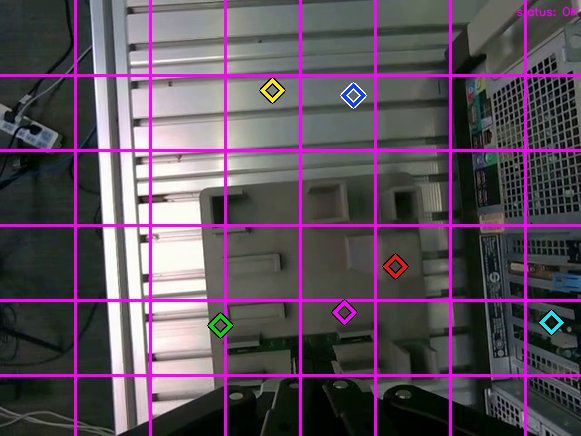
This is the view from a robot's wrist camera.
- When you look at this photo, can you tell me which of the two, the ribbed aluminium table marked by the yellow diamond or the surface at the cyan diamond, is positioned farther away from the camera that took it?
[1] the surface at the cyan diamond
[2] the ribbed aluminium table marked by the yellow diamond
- [2]
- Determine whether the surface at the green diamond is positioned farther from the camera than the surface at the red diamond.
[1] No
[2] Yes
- [2]
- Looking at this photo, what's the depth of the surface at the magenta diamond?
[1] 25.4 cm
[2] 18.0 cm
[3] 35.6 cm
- [3]
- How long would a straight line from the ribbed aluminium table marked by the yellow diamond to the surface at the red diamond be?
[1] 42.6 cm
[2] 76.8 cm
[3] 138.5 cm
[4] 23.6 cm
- [4]
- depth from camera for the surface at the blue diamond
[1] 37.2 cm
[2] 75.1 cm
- [1]
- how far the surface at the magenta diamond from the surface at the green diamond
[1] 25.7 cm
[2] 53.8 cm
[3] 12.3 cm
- [3]
